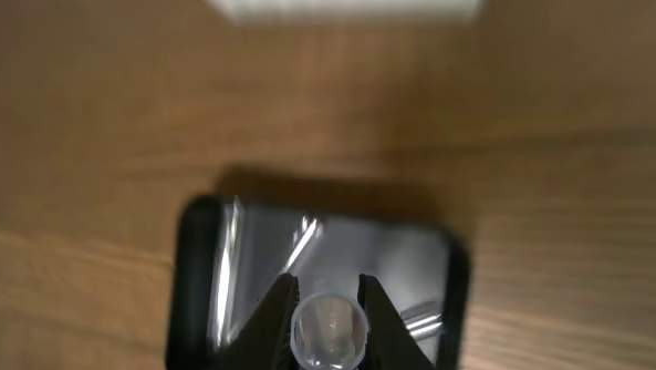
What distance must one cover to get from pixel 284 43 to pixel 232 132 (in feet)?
0.254

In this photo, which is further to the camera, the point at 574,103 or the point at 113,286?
the point at 113,286

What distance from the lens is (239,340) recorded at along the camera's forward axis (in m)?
0.071

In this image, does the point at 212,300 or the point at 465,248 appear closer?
the point at 465,248

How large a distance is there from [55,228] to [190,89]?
0.180m

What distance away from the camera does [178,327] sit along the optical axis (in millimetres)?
250

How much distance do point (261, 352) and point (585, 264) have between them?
22.4cm

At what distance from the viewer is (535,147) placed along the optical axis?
0.739 feet

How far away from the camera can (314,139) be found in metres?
0.261

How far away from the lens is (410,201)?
9.53 inches

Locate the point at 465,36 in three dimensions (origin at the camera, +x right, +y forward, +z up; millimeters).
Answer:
(91, 238, 98)

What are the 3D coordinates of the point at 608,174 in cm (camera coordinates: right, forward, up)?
(16.8, 21.5, 0.6)

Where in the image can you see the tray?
[193, 281]

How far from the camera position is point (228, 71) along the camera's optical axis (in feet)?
0.925

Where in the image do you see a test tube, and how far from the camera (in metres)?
(330,336), 0.108 metres

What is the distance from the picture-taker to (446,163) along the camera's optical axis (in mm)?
238

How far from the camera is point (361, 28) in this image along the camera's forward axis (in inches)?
10.07

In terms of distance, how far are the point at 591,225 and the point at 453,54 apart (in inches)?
5.35

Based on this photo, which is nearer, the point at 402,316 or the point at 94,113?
the point at 402,316
